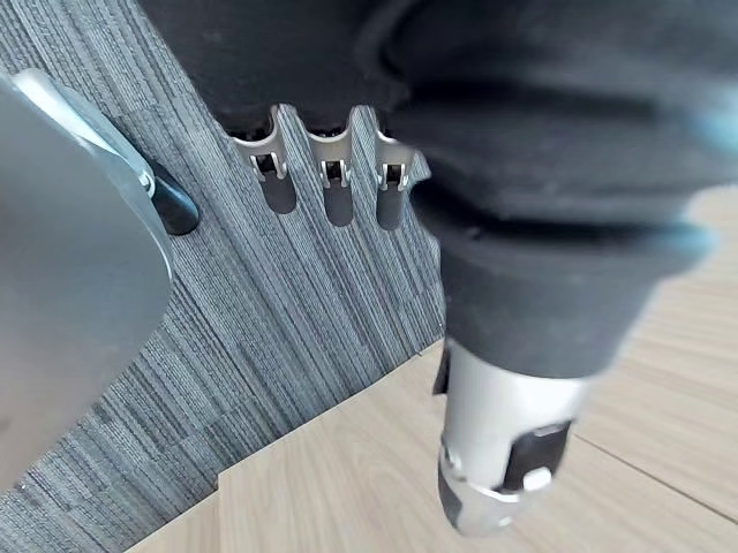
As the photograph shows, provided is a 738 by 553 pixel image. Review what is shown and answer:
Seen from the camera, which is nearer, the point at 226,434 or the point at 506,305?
the point at 506,305

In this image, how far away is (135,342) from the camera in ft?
0.569

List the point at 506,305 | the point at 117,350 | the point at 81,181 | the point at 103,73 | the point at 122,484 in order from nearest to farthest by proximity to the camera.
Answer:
1. the point at 506,305
2. the point at 81,181
3. the point at 117,350
4. the point at 103,73
5. the point at 122,484

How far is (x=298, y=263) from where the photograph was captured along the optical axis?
0.613 metres

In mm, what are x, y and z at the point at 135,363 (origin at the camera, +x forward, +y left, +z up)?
(532, 372, -118)

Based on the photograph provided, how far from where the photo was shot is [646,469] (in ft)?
1.173

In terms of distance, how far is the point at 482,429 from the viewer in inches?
3.15

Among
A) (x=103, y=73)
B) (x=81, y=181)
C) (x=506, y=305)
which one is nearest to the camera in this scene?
(x=506, y=305)

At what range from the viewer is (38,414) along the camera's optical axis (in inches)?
5.20

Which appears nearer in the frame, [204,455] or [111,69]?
[111,69]

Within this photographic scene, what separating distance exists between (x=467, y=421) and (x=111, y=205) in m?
0.167

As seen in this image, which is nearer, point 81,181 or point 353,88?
point 353,88

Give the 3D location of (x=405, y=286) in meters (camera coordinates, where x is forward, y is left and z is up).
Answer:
(0.709, -0.051, -0.001)

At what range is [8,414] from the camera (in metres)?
0.120

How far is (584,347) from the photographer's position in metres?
0.063

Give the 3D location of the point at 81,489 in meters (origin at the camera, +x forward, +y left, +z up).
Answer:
(0.523, 0.452, -0.308)

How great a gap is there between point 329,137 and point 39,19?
0.587 meters

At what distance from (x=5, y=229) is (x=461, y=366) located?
146mm

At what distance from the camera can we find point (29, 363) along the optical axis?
0.403 feet

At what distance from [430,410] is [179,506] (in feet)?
1.479

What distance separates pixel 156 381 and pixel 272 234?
29.5cm

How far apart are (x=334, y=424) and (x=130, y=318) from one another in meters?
0.539

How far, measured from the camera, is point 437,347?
0.741m
